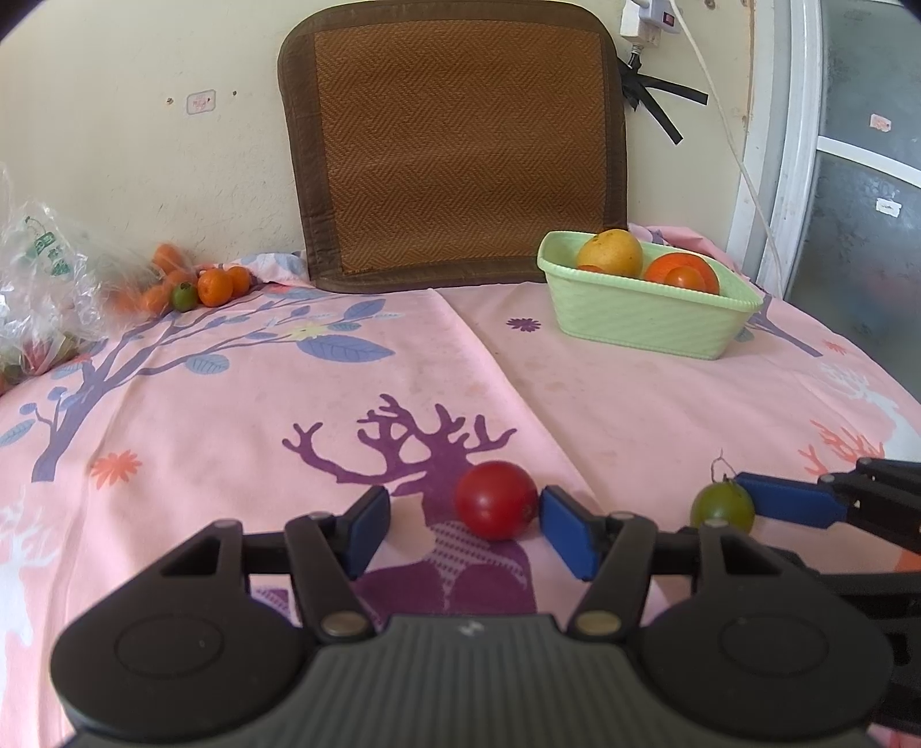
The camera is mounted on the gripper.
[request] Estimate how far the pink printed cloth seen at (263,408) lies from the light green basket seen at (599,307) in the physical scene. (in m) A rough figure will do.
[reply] 0.22 meters.
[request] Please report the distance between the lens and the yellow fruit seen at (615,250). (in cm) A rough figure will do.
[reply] 35 centimeters.
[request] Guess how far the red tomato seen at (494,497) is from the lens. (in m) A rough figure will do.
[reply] 0.14 meters.
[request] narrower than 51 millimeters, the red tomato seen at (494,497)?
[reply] Yes.
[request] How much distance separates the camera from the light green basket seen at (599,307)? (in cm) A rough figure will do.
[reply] 28 centimeters.
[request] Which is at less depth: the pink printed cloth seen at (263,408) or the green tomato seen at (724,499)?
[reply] The green tomato.
